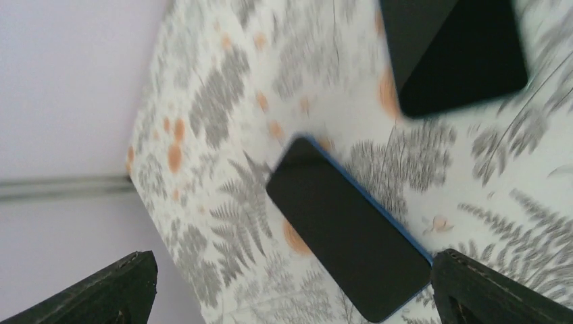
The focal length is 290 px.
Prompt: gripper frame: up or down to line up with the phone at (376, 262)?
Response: Shift down.

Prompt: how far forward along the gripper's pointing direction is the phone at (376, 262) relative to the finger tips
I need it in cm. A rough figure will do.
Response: That'd be 9 cm.

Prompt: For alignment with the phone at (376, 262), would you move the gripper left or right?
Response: That's right.

